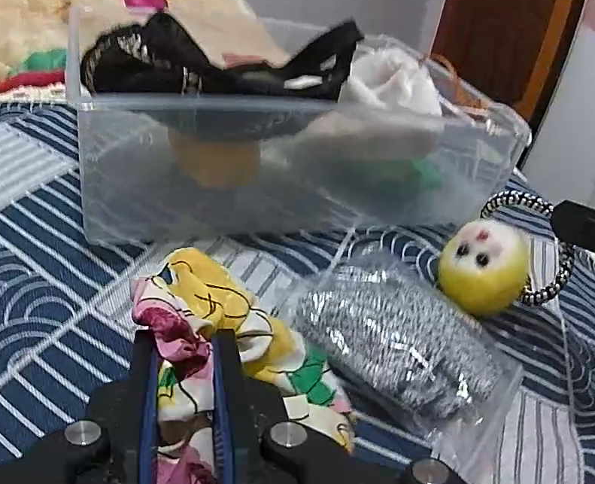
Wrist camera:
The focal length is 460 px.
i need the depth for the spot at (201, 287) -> 12.7cm
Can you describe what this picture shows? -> A gripper holds a colorful floral scrunchie over a blue and white patterned cloth, with a packet of gray material, a hair tie with a yellow face ornament, and a clear bin of items nearby.
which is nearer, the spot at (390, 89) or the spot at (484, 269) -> the spot at (484, 269)
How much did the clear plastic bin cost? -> The photo doesn't show what the bin cost, so I can't tell.
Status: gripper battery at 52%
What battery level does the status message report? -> 52%
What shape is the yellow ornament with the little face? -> Round, like a ball.
